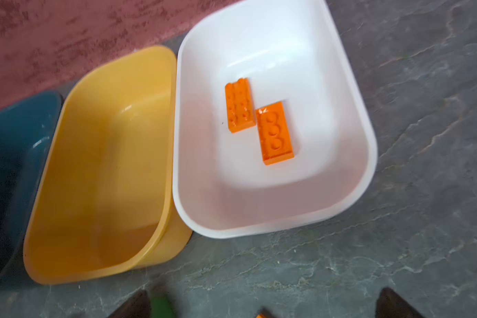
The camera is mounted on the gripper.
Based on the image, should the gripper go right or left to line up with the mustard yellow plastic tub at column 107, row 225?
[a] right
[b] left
[b] left
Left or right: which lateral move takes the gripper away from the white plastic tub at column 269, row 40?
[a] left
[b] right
[a] left
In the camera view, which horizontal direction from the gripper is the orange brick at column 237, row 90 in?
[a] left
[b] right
[a] left
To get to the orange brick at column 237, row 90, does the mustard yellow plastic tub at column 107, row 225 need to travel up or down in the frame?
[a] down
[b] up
[b] up
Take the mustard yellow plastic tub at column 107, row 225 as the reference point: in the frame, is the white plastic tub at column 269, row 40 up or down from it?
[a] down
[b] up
[b] up
